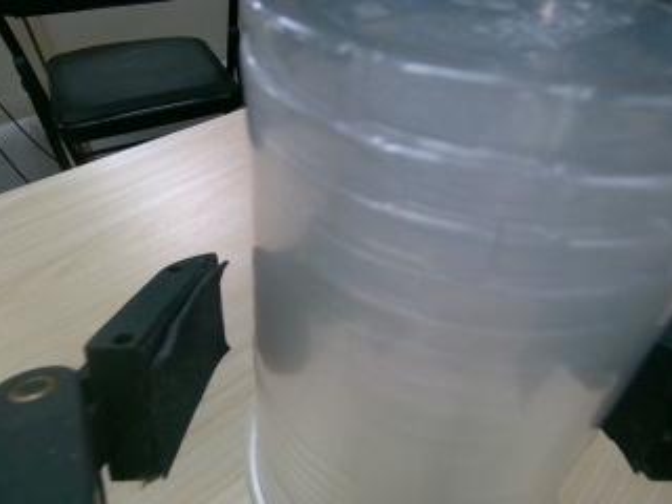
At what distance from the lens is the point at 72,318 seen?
25.0cm

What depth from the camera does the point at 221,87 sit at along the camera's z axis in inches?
38.92

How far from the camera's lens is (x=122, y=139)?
1030mm

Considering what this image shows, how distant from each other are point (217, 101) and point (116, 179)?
27.86 inches

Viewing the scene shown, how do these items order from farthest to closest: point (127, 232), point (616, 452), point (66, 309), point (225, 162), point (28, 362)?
point (225, 162) → point (127, 232) → point (66, 309) → point (28, 362) → point (616, 452)

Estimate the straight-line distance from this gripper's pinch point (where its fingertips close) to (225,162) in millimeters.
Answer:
279

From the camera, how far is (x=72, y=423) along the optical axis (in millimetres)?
54

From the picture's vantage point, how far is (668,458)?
7.2 centimetres

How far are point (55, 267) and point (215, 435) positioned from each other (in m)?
0.156

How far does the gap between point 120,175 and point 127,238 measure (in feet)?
0.252

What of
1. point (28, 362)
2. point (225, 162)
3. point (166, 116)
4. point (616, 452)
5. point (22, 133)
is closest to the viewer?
point (616, 452)

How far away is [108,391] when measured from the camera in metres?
0.066

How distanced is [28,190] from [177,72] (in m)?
0.790

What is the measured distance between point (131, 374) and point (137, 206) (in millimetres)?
282

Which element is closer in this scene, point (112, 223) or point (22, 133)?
point (112, 223)

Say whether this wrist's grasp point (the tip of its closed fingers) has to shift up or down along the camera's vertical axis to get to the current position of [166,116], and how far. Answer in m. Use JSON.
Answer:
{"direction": "up", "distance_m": 0.293}

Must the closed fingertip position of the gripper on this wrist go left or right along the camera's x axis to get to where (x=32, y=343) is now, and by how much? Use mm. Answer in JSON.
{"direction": "left", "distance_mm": 169}

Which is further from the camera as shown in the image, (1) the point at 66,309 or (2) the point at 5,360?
(1) the point at 66,309

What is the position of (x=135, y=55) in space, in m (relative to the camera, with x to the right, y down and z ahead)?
(-0.479, -0.469, 1.082)

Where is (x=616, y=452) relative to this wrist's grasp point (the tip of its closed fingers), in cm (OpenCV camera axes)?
(11.5, 8.2, 8.7)

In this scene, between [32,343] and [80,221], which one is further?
[80,221]

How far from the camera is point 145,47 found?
112.5 centimetres

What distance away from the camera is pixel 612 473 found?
19.4 cm

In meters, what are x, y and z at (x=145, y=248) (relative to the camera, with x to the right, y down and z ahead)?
(-0.121, -0.002, 0.291)

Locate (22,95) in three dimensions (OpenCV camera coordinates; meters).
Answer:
(-0.796, -0.397, 1.147)

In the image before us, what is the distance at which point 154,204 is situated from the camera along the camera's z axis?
12.68 inches

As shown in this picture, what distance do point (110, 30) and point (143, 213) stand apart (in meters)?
1.141
